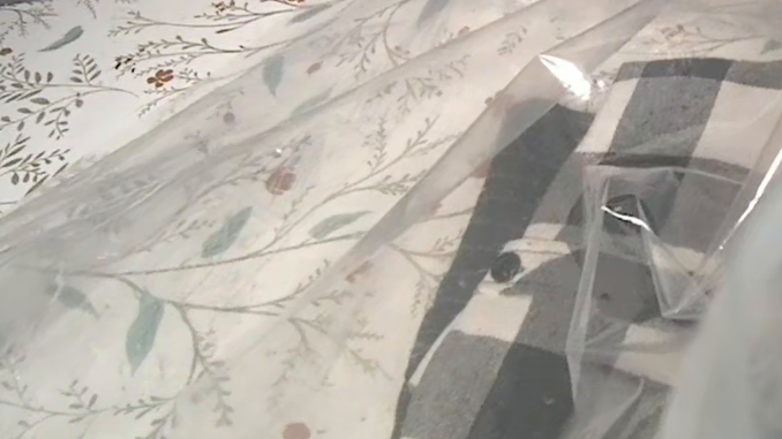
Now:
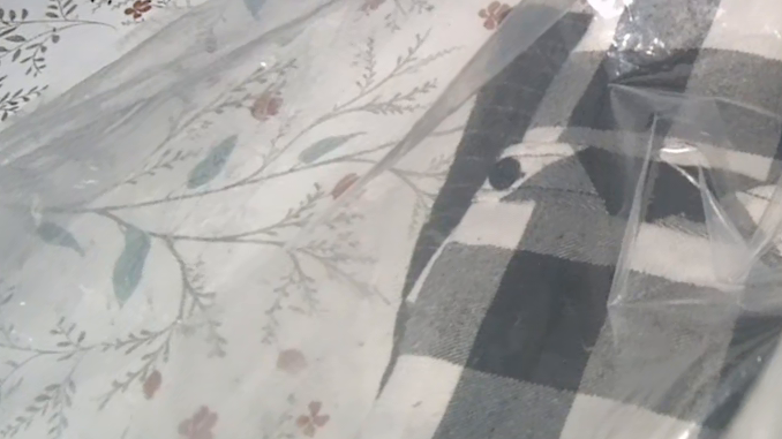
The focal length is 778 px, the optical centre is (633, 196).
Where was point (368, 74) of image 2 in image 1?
[379, 154]
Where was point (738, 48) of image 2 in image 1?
[722, 158]
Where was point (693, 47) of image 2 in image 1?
[684, 155]
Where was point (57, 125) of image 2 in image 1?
[76, 188]
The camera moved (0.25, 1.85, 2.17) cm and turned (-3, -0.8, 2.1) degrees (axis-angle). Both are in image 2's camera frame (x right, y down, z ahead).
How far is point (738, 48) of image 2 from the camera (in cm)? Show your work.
In image 1: (722, 158)
Lens distortion: small, but non-square pixels can throw off triangulation
Depth by eye ≈ 27.5 cm
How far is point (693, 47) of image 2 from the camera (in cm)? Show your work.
In image 1: (684, 155)
Lens distortion: small, but non-square pixels can throw off triangulation
Depth by eye ≈ 28.6 cm
